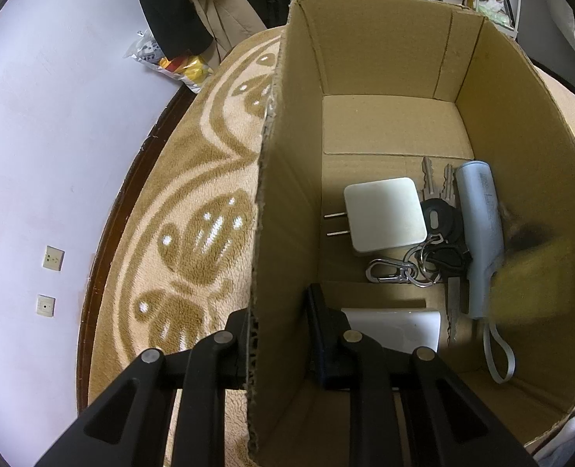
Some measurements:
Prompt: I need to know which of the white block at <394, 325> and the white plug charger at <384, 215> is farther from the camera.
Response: the white plug charger

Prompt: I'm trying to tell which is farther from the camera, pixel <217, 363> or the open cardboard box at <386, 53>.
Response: the open cardboard box at <386, 53>

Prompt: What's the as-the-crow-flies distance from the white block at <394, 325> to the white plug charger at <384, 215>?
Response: 2.7 inches

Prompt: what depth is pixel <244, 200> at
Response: 8.4 inches

